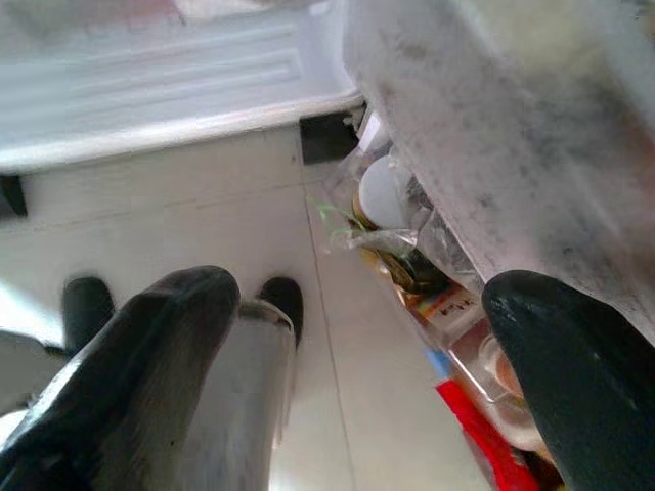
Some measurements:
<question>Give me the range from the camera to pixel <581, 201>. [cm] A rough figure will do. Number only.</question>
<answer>9</answer>
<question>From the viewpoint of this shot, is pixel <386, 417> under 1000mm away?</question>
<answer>Yes.</answer>
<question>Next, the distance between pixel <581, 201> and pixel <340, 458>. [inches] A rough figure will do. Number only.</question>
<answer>25</answer>
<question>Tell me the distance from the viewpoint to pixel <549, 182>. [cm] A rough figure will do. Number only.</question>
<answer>10</answer>
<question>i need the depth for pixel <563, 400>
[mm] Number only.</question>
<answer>75</answer>
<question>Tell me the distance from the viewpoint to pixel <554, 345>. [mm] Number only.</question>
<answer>77</answer>
